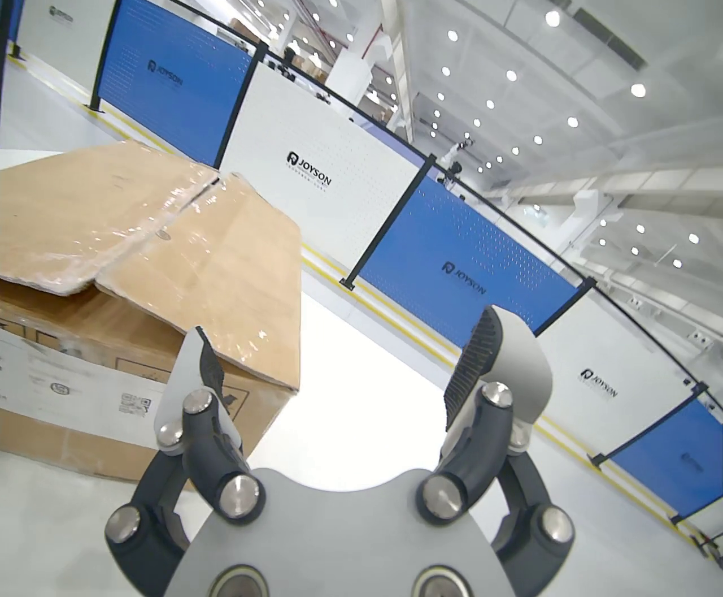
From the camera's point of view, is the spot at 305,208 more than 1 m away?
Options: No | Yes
Yes
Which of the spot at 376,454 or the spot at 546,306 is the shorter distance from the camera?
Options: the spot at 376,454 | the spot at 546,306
the spot at 376,454
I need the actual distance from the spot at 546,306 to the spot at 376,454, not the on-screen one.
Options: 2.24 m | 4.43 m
2.24 m
